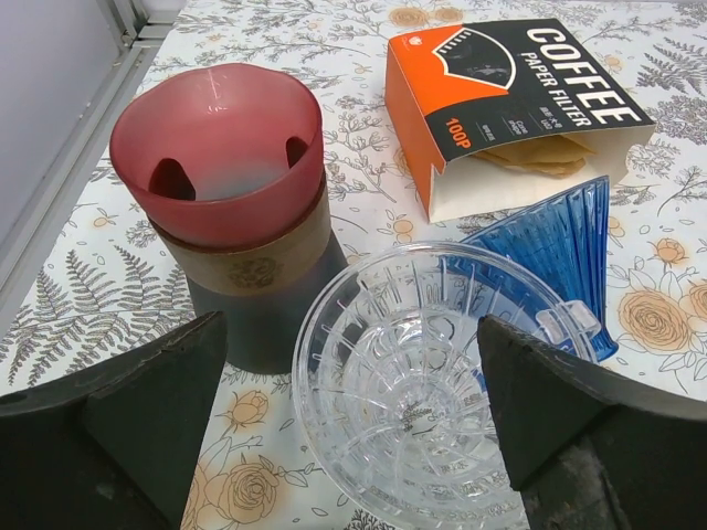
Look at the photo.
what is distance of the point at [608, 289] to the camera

I'd say 0.258 metres.

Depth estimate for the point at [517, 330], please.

0.124 metres or so.

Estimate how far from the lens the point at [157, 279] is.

It's 0.268 metres away.

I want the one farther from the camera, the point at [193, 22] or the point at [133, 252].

The point at [193, 22] is further away.

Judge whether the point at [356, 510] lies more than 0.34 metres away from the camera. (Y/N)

N

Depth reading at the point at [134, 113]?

The depth is 0.159 metres.

